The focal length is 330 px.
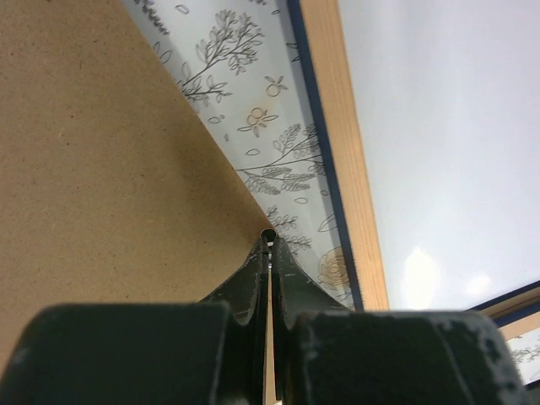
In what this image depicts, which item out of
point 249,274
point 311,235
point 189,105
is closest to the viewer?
point 249,274

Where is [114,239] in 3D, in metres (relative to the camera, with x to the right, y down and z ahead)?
(-0.074, 0.016, 0.151)

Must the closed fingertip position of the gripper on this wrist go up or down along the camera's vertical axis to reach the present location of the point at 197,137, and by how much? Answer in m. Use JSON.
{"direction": "up", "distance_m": 0.048}

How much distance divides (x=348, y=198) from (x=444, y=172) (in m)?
0.070

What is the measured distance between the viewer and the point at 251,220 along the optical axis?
160 mm

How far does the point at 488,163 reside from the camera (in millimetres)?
194

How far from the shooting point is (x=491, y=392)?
0.028 meters

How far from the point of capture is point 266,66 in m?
0.149

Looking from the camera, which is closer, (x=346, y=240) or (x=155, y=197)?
(x=155, y=197)

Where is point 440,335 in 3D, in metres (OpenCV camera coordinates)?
(0.016, 0.013, 0.032)

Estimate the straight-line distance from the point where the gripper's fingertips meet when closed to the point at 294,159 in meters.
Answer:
0.047

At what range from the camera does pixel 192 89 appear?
146 mm

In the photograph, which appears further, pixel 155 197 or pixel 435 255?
pixel 435 255

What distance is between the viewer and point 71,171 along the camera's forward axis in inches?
5.45

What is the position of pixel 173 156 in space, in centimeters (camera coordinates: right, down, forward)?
(-4.4, -2.0, 14.3)

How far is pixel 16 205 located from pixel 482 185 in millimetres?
243

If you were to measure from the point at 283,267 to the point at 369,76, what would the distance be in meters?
0.109

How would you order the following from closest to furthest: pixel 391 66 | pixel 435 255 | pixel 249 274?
pixel 249 274, pixel 391 66, pixel 435 255

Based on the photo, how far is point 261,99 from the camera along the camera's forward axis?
0.506ft

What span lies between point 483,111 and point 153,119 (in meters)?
0.172

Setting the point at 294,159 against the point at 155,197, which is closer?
the point at 155,197

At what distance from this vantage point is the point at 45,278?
152mm

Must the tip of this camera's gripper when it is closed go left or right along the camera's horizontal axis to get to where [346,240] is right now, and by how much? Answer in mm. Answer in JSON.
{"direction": "right", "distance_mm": 43}

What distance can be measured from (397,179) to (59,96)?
16.6cm

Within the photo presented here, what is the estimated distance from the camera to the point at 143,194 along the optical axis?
0.480 ft

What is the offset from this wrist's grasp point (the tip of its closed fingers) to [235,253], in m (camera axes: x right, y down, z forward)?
(-0.017, 0.005, 0.014)

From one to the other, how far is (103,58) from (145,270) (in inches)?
3.69
